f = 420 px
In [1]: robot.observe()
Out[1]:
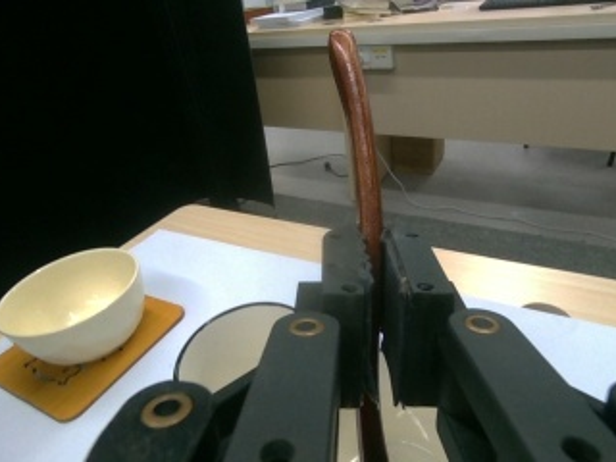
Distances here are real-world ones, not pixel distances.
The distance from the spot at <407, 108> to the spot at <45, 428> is 154 cm.
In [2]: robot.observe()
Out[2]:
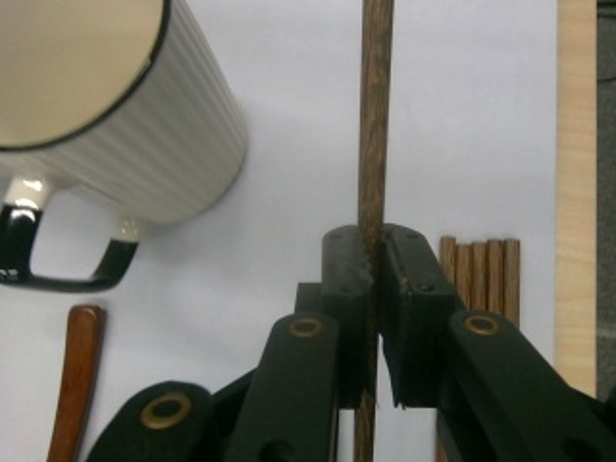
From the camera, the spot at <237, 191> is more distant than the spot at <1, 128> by 8 cm.
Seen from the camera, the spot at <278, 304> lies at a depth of 20 cm.
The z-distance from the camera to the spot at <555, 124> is 20 cm.
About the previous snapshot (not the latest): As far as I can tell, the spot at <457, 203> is 182 cm from the camera.
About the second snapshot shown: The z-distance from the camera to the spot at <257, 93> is 23 cm.
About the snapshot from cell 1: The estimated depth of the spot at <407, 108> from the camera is 161 cm.
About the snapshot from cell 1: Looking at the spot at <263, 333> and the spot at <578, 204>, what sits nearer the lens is the spot at <263, 333>.
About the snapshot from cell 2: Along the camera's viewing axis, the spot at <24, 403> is 20 cm out.
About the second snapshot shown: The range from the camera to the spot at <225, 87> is 19 cm.
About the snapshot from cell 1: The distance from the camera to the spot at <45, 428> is 35 cm.
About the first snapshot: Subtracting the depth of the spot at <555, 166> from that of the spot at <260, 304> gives -168 cm.
